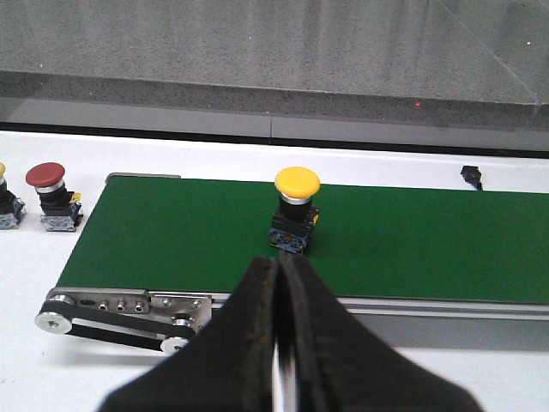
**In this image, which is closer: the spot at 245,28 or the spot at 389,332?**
spot at 389,332

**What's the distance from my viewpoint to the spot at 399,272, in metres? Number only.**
0.375

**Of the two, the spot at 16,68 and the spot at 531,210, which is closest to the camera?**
spot at 531,210

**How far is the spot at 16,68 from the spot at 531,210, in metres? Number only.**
0.670

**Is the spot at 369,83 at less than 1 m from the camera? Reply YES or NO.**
YES

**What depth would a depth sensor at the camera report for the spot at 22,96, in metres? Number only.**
0.606

